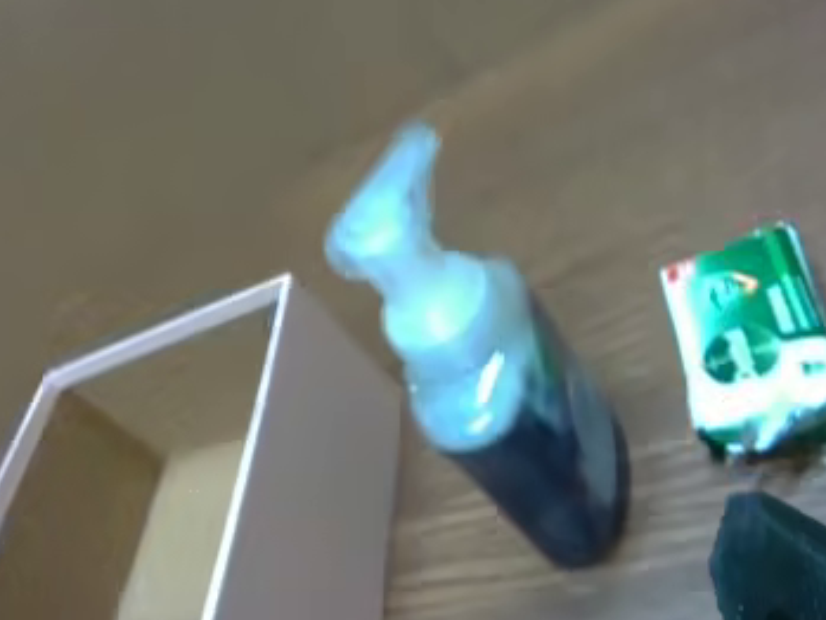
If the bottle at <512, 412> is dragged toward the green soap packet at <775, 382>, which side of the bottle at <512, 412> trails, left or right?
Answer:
left
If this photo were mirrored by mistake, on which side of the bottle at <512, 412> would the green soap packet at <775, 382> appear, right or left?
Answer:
left
